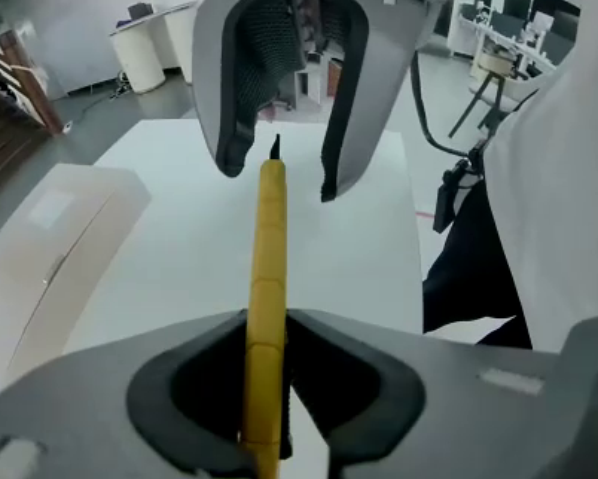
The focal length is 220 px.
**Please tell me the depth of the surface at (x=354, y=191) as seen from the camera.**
0.286 m

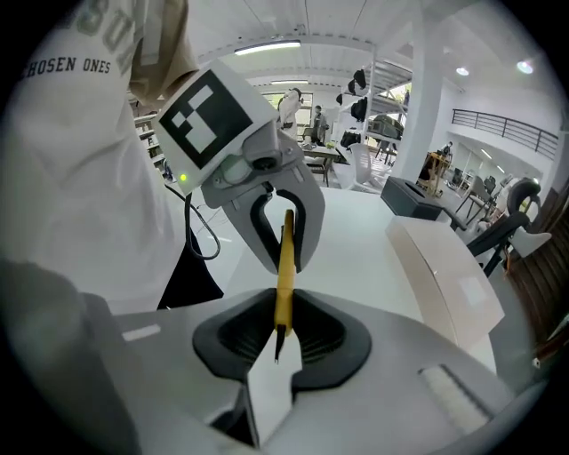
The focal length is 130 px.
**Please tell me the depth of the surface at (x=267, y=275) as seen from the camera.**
0.232 m

